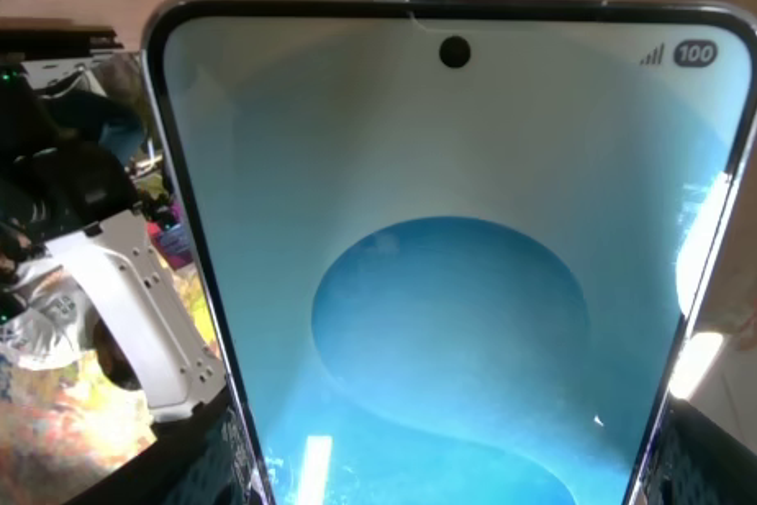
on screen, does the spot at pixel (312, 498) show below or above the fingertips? Below.
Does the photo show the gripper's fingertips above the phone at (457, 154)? No.
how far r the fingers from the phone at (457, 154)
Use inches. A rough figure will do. ~2 inches.
